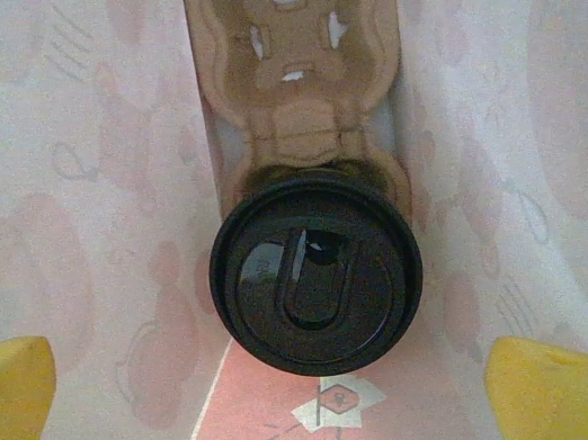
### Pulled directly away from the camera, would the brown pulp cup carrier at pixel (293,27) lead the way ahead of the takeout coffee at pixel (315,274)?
yes

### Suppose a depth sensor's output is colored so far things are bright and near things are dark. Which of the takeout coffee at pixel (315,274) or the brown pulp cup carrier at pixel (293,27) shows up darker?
the takeout coffee

